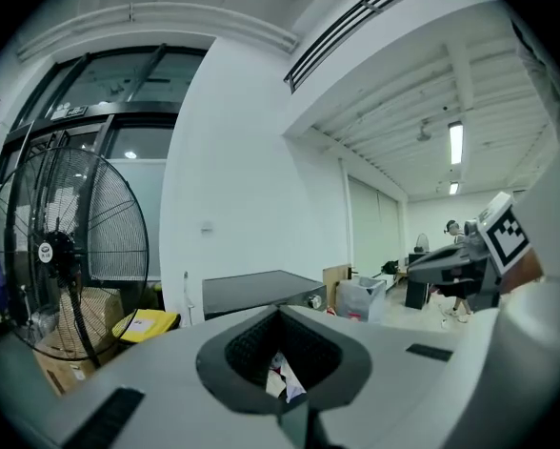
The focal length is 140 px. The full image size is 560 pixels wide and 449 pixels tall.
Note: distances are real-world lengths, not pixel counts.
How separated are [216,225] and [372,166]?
336.2 cm

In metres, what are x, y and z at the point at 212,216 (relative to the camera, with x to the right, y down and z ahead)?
(-0.570, -0.070, 1.156)

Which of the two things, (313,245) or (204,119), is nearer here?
(204,119)

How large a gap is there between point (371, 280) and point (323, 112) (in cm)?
218.6

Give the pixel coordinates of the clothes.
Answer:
(290, 377)

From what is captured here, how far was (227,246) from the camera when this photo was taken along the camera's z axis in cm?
118.9

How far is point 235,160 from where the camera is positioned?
4.316 ft

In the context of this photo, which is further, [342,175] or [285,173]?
[342,175]

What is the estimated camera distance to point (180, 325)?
2.731 feet

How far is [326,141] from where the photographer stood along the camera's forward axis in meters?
2.019

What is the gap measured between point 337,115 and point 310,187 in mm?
1059

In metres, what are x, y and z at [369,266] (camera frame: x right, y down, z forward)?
(1.917, 0.876, 2.737)

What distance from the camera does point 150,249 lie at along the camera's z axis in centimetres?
110.2

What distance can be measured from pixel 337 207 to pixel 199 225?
1805 mm

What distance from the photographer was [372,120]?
1573 mm

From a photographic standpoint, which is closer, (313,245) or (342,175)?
(313,245)

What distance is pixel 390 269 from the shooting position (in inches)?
125.97

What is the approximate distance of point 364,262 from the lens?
2628mm
